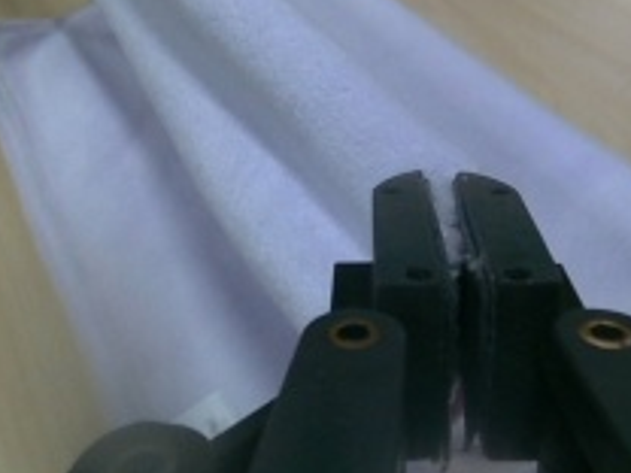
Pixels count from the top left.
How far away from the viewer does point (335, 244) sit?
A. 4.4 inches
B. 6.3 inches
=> B
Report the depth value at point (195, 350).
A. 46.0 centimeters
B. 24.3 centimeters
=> B
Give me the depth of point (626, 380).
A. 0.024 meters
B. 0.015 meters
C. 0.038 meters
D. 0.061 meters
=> D
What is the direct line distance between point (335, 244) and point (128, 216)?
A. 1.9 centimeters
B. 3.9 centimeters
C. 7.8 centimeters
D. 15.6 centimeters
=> D
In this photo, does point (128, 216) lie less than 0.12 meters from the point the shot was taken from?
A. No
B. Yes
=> A
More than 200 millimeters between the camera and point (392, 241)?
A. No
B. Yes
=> A
